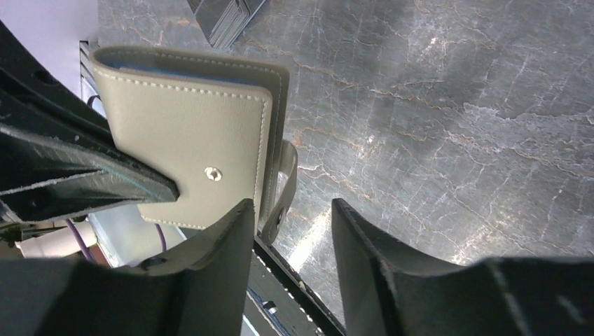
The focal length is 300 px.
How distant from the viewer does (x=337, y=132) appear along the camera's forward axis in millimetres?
267

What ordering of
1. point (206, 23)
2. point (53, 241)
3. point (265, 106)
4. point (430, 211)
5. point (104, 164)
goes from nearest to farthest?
point (265, 106)
point (104, 164)
point (430, 211)
point (206, 23)
point (53, 241)

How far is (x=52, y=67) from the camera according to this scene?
0.599m

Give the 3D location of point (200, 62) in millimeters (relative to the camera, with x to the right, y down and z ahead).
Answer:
(-40, -45, 127)

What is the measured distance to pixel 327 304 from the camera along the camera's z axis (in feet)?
1.080

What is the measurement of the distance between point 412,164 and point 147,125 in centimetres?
18.4

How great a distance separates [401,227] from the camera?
24.9 cm

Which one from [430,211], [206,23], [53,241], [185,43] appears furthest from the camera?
[53,241]

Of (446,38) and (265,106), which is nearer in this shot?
(265,106)

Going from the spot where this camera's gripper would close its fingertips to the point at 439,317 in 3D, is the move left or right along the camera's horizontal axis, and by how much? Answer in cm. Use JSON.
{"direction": "right", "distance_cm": 2.4}

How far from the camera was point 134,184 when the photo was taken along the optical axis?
0.156 m

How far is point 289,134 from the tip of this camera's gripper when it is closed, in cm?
16.4

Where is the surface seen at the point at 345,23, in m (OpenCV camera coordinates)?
(0.040, -0.115, 0.238)

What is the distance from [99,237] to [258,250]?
707mm

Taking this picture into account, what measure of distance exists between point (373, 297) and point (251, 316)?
404mm

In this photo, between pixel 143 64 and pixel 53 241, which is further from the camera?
pixel 53 241

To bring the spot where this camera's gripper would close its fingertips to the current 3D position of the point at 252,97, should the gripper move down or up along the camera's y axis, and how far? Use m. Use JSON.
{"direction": "up", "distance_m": 0.045}

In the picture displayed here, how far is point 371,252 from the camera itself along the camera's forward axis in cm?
8.2

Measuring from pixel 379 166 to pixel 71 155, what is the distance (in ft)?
0.675

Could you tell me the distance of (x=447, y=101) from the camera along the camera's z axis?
0.671ft

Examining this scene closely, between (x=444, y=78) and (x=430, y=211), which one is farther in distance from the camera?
(x=430, y=211)

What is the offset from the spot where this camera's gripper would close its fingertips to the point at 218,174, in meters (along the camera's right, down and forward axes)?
(-0.037, -0.014, 0.001)

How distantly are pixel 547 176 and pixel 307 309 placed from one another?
10.80 inches

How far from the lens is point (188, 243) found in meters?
0.090

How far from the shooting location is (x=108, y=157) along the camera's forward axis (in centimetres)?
14.4

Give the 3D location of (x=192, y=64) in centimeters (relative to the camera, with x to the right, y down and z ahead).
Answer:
(-4.3, -4.4, 12.7)

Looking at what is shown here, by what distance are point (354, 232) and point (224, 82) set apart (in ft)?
0.245
